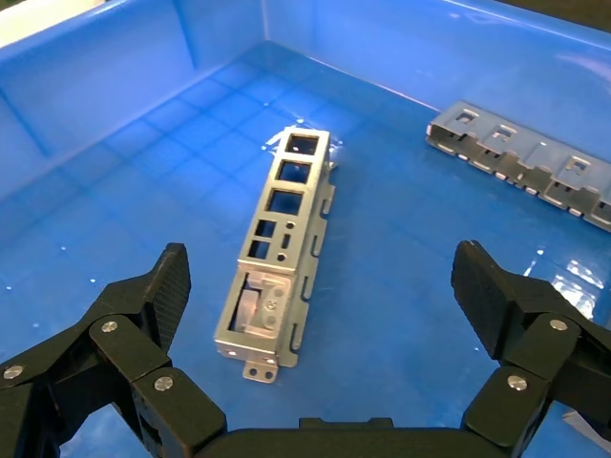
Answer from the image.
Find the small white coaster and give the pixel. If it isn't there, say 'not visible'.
not visible

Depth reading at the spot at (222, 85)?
Approximately 31.8 cm

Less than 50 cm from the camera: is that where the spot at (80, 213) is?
Yes

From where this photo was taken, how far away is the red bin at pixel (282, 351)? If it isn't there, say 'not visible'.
not visible

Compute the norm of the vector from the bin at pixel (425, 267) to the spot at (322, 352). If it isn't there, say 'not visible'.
Approximately 6.8 cm

